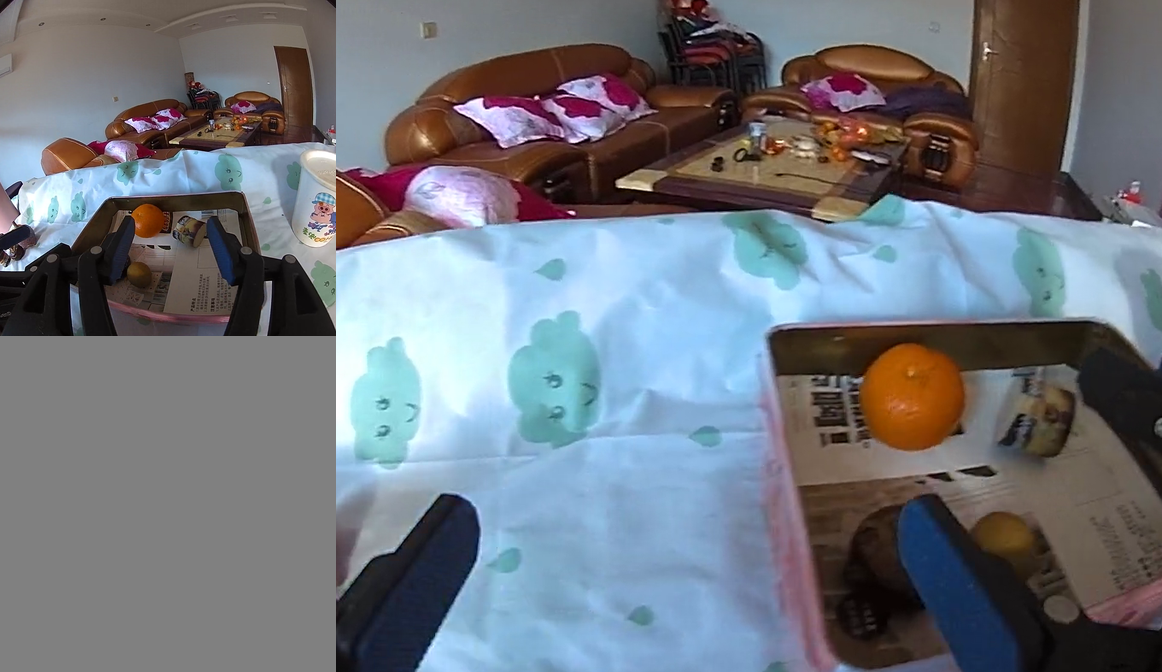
### How far would I have to move to get from the point at <586, 121> to the cork-topped small jar at <1040, 423> in a straight line (meters)? No need to be exact.
~2.58 m.

### How far is it from the pink-sided tin box at <793, 538> over to the yellow fruit at <1002, 535> (meters)? No need to be exact.
~0.08 m.

### Find how much deeper the white cloth at <574, 418> is than the pink-sided tin box at <793, 538> in this image. (in meters) No need to be exact.
~0.08 m.

### What depth does the camera see the cork-topped small jar at <1040, 423> at (meters)? No need to be exact.
~0.20 m.

### Determine the additional camera distance of the point at <1084, 116> over the point at <1104, 457>. (in meters) No need to be exact.
~3.11 m.

### Okay, the point at <604, 641> versus the point at <920, 264>: which one's closer to the camera?
The point at <604, 641>.

